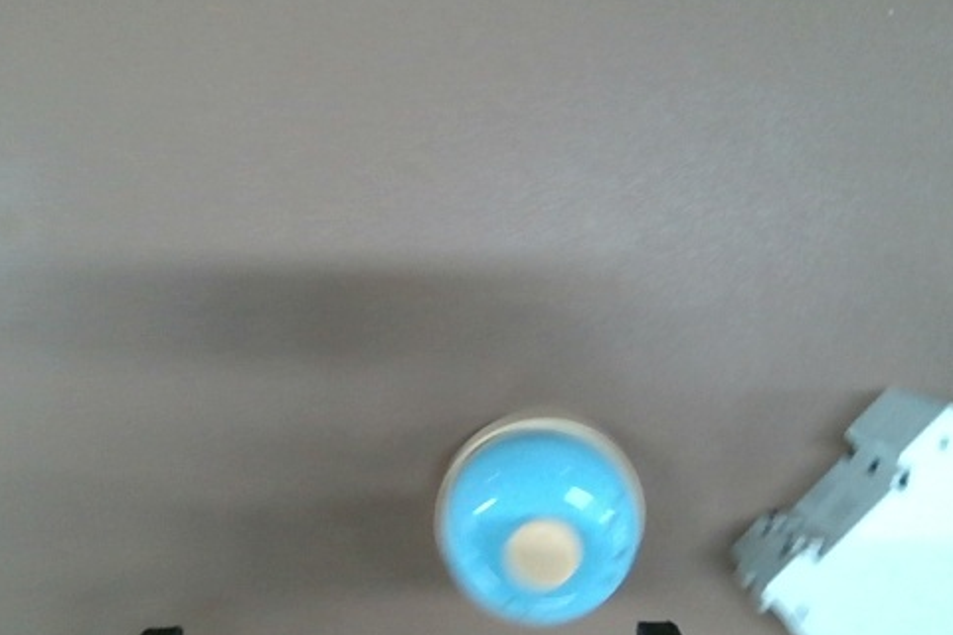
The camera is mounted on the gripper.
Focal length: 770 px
Work out the camera-relative left/right, up/down and forward/back move that takes the blue bell near (536, 521) to the spot where the white breaker module near (914, 544) is. Measure in centimeters. 10.5 to the right, 0.6 down, 0.3 back
Is the blue bell too wide to fit in a gripper that opens to 13 centimeters? no
